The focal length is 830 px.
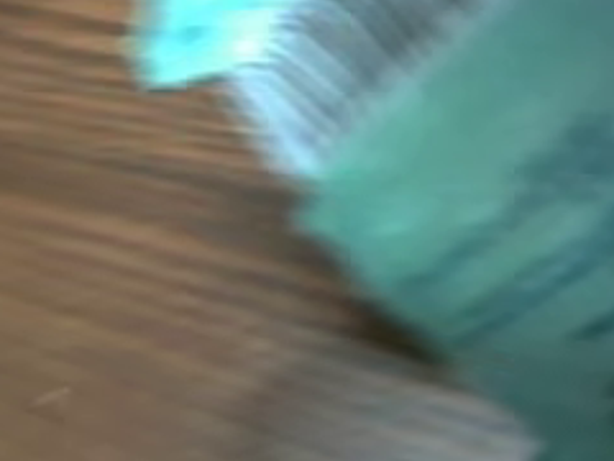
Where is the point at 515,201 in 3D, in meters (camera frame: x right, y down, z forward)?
(0.019, -0.003, 0.081)

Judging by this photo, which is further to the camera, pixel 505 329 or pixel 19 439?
pixel 19 439

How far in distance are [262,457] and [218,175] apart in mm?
46

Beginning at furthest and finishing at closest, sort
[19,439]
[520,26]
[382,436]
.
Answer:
[19,439] → [382,436] → [520,26]

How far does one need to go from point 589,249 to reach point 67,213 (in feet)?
0.28

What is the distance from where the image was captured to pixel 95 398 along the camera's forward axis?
0.14 m

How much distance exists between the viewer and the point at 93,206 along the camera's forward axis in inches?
5.21

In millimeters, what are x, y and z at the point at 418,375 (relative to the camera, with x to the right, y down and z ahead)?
(15, 20, 118)

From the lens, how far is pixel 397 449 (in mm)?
122

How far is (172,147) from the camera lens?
124mm

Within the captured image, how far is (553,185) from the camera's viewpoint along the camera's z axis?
0.260 ft

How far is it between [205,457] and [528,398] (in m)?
0.07

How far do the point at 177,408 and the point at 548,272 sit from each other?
0.07 meters

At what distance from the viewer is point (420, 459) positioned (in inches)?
4.77

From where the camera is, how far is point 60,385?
145 millimetres

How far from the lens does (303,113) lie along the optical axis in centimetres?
8.8

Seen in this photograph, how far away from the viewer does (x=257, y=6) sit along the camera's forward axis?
0.286 ft

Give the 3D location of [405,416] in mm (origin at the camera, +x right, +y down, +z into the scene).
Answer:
(14, 27, 120)

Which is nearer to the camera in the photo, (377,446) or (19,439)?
(377,446)

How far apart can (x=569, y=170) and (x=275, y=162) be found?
4.8cm

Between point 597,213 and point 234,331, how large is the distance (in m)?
0.06

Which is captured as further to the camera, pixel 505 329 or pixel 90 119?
pixel 90 119

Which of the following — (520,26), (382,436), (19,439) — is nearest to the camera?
(520,26)
